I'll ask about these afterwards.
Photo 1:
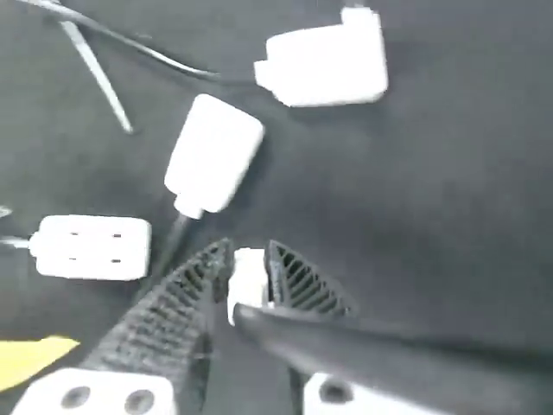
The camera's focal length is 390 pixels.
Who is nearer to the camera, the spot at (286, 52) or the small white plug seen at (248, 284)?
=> small white plug seen at (248, 284)
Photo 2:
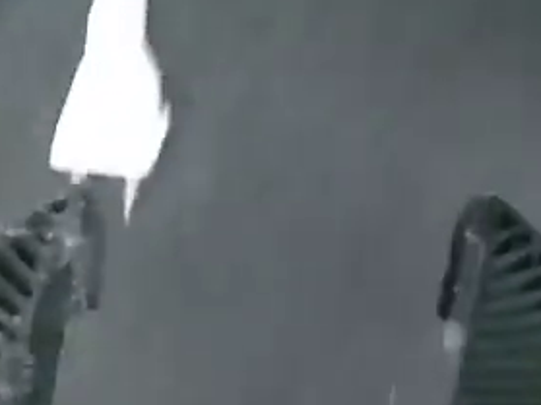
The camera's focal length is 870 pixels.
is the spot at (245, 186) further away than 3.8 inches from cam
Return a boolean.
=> true
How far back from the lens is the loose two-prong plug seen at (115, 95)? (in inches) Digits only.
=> 7.8
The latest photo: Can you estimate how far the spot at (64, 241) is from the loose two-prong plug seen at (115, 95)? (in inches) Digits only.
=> 3.4
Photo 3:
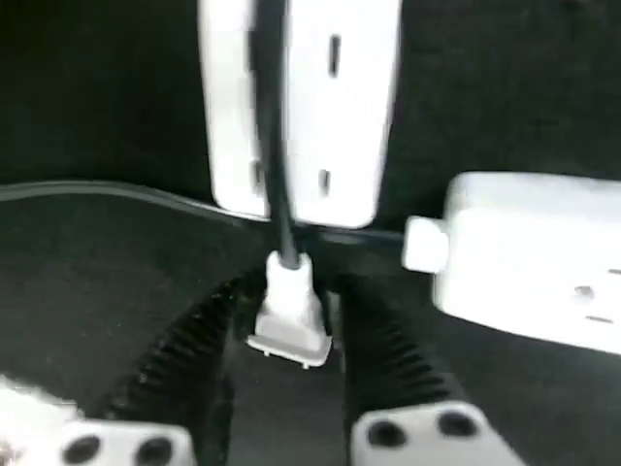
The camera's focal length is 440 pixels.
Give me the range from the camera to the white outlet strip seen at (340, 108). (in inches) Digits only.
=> 3.6
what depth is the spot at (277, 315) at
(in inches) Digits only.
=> 4.5
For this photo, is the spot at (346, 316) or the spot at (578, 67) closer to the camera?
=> spot at (578, 67)
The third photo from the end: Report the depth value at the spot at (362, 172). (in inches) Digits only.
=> 7.9
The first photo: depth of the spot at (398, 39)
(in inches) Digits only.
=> 8.0
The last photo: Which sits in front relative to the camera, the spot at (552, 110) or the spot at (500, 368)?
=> spot at (552, 110)
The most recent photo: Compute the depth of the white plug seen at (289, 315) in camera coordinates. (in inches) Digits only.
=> 4.5
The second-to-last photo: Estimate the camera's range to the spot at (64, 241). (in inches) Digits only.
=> 4.6
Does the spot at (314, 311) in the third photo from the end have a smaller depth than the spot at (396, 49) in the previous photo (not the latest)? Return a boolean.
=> true
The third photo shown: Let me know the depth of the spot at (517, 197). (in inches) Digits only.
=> 3.3
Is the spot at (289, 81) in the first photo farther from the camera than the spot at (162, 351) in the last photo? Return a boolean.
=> true
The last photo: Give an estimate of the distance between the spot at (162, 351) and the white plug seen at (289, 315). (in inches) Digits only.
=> 1.3
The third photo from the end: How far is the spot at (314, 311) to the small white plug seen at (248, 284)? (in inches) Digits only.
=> 1.0
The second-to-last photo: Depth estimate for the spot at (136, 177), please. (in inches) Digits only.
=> 8.4
